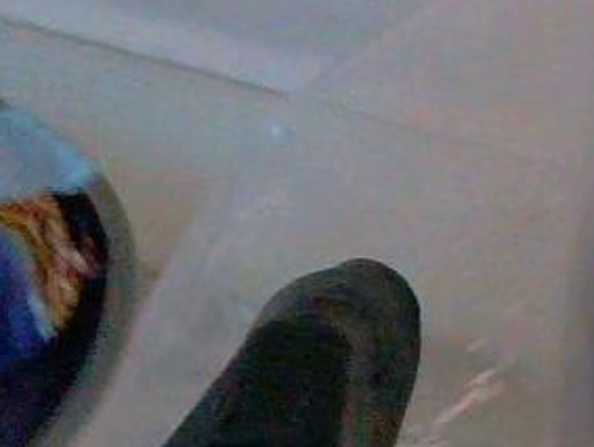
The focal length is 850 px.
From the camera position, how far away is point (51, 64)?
0.352 m

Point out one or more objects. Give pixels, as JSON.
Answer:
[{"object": "clear plastic divider", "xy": [494, 108]}]

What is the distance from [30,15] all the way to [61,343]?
20.6cm

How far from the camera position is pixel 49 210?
0.195m

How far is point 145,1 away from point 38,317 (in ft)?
0.600

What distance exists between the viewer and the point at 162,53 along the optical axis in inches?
13.35

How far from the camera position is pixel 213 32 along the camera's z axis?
12.90 inches

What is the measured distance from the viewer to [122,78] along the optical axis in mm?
346

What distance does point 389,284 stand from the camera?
97 millimetres

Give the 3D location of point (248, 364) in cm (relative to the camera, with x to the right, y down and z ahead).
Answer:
(-0.4, 1.2, 7.1)

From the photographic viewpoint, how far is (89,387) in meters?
0.177

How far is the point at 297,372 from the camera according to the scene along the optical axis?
0.070m

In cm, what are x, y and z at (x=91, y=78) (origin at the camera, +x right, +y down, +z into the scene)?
(-7.9, -5.7, 34.8)

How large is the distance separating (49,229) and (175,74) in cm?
17.0

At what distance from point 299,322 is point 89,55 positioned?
0.304m
